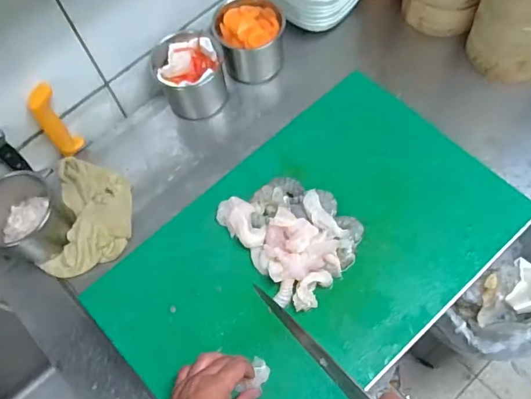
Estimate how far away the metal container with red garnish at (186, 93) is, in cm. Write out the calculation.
Edge pixels: (172, 34), (209, 118)
Physical size ≈ 16.6 cm
Size in pixels = √((209 - 172)² + (118 - 34)²) = 92 px
Focal length ≈ 460 px
Depth = focal length · physical size / size in pixels = 460 · 16.6 / 92 = 83.0 cm
